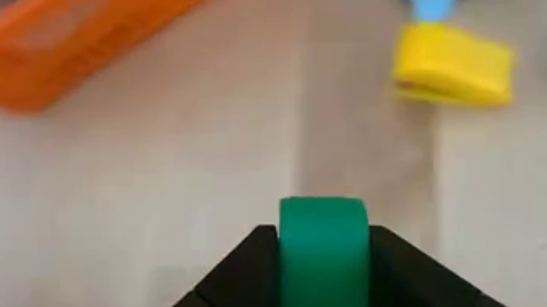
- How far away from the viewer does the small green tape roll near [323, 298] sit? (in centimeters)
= 9.1
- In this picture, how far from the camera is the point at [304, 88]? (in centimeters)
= 19.4
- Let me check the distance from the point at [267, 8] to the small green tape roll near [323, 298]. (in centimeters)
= 14.4
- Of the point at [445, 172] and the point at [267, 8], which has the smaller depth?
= point at [445, 172]
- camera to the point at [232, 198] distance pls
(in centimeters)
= 18.5
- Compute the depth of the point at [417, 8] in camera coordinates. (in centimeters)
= 19.1
